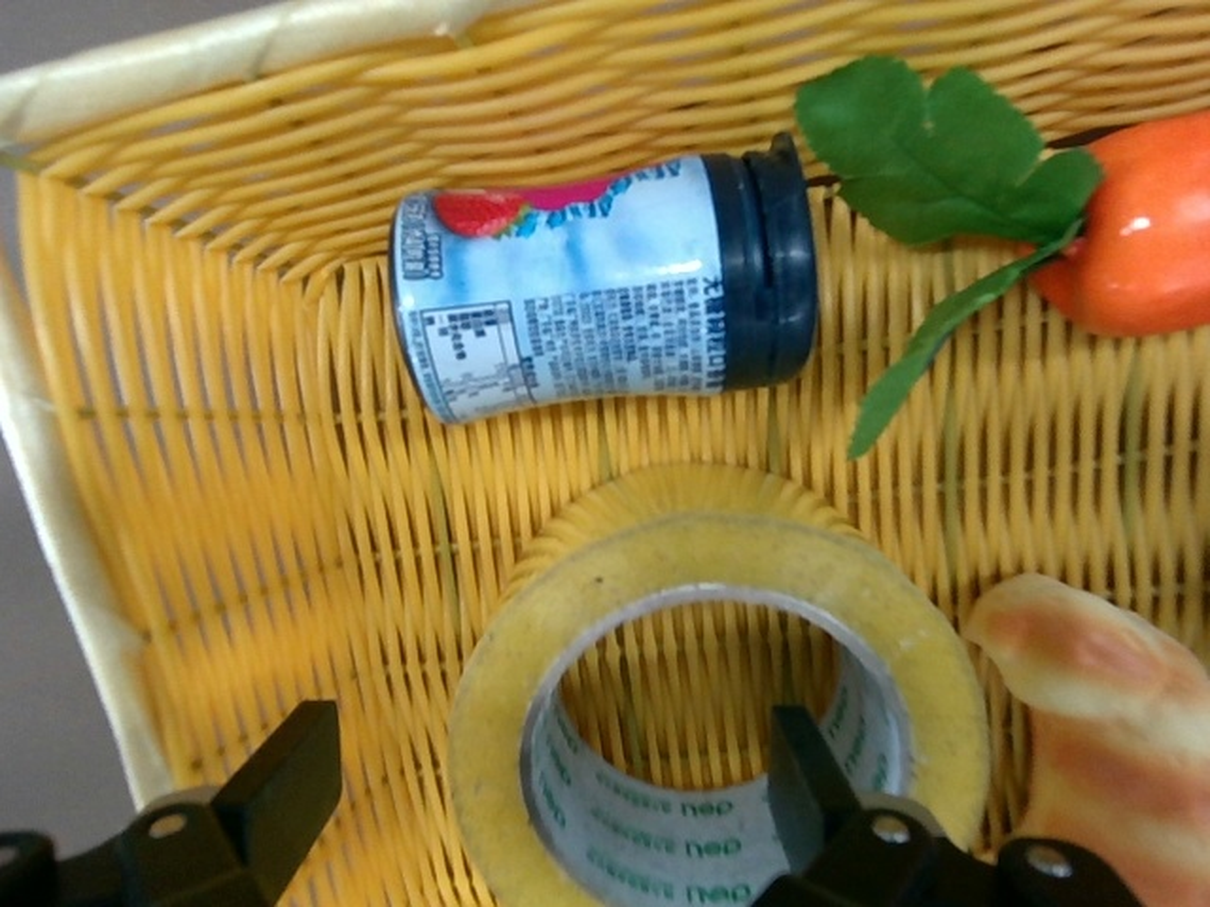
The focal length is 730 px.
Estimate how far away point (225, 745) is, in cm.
16.9
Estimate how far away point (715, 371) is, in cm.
14.2
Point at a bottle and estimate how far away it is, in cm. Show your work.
Location: (605, 286)
Edge pixels: (396, 319), (813, 254)
Size in pixels = √((813 - 396)² + (319 - 254)²) = 422 px
True size ≈ 7.7 cm
Depth = focal length · true size / size in pixels = 730 · 7.7 / 422 = 13.3 cm
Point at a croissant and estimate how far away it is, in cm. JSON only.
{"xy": [1095, 709], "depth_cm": 16.4}
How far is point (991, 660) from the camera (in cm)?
17.9
